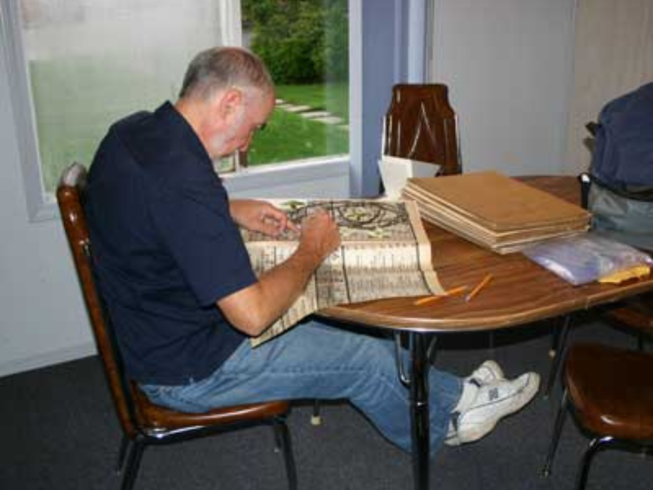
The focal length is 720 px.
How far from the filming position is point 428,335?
1.52 m

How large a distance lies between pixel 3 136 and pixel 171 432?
132 centimetres

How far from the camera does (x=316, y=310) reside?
1.36 m

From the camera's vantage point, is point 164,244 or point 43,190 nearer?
point 164,244

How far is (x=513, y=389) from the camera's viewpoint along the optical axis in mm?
1802

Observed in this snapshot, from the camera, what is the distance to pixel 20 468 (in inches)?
81.2

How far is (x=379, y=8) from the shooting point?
3.02 metres

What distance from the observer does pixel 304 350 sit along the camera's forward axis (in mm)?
1570

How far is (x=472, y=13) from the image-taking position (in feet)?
10.3

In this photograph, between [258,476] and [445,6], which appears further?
[445,6]

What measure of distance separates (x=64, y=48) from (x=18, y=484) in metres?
1.43

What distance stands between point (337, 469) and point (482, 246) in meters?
0.85

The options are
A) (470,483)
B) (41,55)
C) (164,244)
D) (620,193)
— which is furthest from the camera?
(41,55)

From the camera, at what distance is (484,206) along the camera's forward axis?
1.66 metres

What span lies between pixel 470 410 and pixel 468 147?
1853mm

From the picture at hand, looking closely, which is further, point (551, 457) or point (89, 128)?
point (89, 128)

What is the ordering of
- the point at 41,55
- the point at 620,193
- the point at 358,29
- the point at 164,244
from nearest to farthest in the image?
the point at 164,244 → the point at 620,193 → the point at 41,55 → the point at 358,29

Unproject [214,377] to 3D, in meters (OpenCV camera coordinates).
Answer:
(-0.24, 0.28, 1.54)

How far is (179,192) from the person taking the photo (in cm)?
127

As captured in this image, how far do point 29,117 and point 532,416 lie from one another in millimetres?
1944

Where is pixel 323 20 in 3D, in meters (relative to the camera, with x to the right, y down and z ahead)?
(-0.01, -0.96, 3.06)

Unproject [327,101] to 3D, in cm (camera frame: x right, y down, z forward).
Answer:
(0, -64, 320)

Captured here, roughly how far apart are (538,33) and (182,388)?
2612 millimetres
